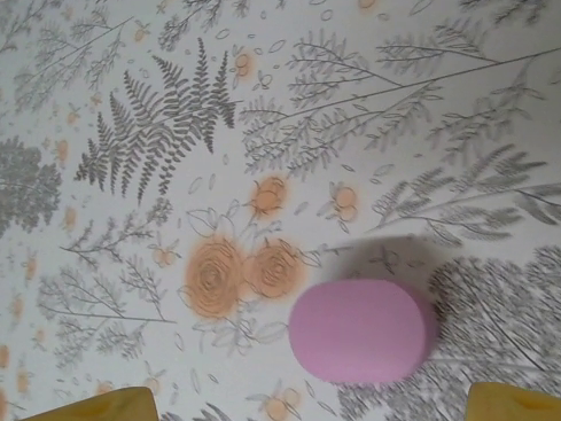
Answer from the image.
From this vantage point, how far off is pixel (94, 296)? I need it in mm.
310 millimeters
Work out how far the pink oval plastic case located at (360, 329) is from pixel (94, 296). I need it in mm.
212 millimeters
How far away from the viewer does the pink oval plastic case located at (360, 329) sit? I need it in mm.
169 millimeters
